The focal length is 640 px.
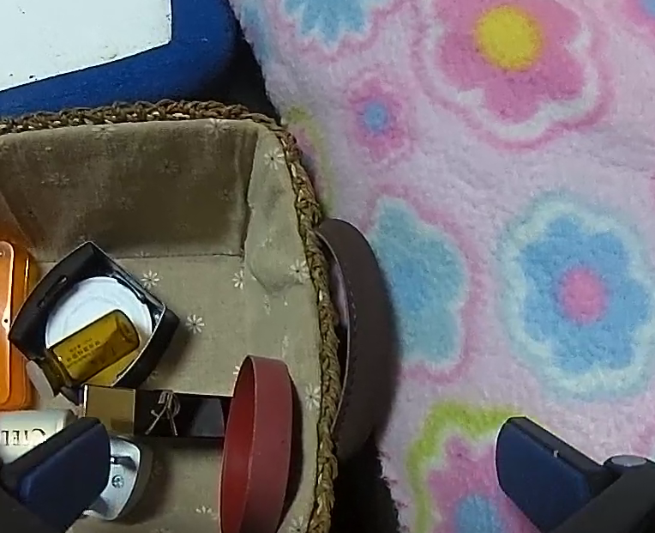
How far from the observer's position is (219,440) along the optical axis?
0.912 feet

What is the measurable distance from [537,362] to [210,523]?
173mm

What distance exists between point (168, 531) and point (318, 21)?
22.5cm

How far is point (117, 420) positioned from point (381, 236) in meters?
0.136

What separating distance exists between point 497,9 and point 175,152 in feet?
0.442

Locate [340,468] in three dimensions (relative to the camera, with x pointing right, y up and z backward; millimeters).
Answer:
(5, -74, -228)

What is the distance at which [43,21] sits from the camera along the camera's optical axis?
30.0 cm

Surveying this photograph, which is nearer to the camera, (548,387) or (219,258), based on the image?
(548,387)

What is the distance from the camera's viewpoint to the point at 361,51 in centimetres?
21.7

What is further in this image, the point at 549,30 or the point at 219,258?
the point at 219,258

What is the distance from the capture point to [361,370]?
0.645 feet

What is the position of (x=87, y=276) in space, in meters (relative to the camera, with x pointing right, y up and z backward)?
(-0.117, -0.005, -0.299)

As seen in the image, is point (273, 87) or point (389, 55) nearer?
point (389, 55)

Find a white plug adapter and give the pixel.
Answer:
(119,474)

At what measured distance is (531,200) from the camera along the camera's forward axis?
0.602ft

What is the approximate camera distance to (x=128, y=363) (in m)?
0.282

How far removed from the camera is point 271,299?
25.7cm

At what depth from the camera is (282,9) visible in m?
0.249
